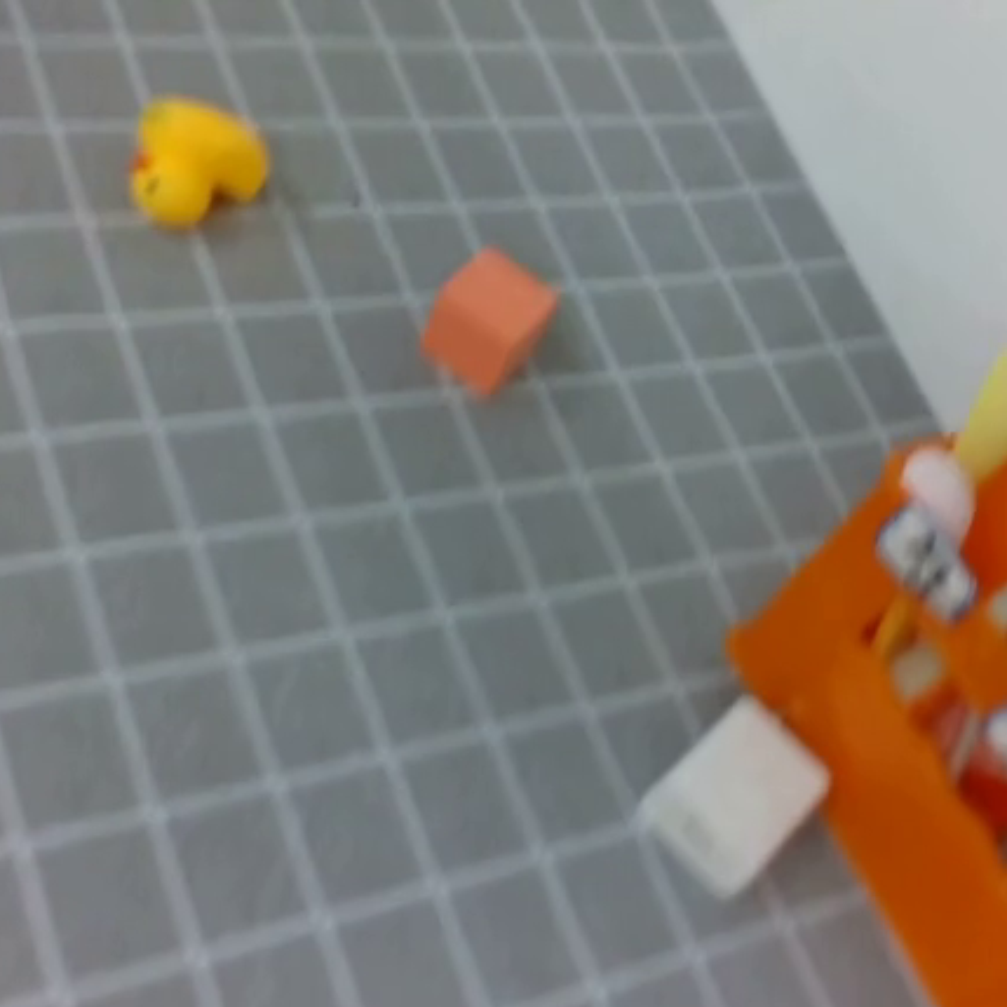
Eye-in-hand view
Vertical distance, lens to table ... 45 cm
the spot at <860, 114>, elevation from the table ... 7 cm
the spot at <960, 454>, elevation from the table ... 12 cm
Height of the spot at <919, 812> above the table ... 5 cm
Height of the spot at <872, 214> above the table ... 4 cm
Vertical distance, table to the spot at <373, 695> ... 0 cm
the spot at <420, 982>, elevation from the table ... 0 cm
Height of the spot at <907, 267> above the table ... 4 cm
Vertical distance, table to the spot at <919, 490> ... 13 cm
